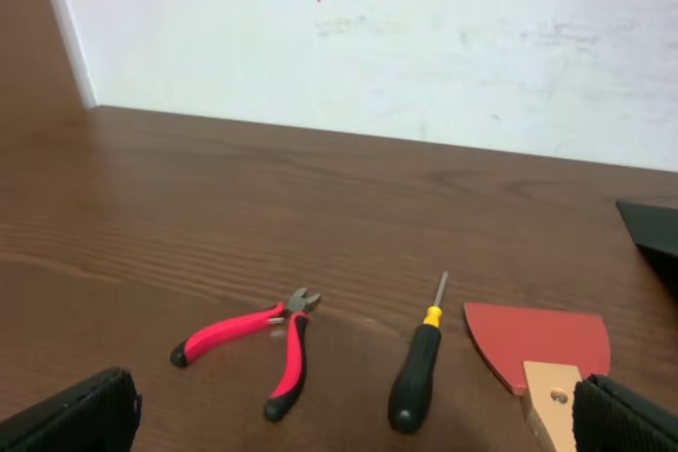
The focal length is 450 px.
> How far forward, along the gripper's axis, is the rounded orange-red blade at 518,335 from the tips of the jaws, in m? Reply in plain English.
The remaining forward travel before the fingers are even with the rounded orange-red blade at 518,335 is 0.174 metres.
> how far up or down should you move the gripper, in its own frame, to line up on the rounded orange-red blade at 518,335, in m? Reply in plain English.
The up/down offset of the rounded orange-red blade at 518,335 from the tool axis, in the end effector's frame, is 0.121 metres down.
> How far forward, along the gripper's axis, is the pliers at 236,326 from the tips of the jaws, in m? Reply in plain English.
The remaining forward travel before the fingers are even with the pliers at 236,326 is 0.180 metres.
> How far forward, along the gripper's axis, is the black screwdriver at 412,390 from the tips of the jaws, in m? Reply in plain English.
The remaining forward travel before the fingers are even with the black screwdriver at 412,390 is 0.126 metres.
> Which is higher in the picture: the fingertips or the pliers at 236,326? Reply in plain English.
In the picture, the pliers at 236,326 appears higher than the fingertips.
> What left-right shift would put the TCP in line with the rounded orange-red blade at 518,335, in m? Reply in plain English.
Measured left/right from the fingertips, the rounded orange-red blade at 518,335 sits 0.109 metres to the right.
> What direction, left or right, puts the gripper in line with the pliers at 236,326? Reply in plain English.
From the hand's current position, the pliers at 236,326 is to the left.
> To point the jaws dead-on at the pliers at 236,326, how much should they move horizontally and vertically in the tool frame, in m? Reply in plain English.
The alignment correction needed for the pliers at 236,326 in the tool frame is 0.083 metres to the left and 0.118 metres down.
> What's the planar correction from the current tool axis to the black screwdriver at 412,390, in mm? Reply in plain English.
The sideways and vertical offset from the gripper's axis to the black screwdriver at 412,390 is 32 millimetres to the right and 123 millimetres down.
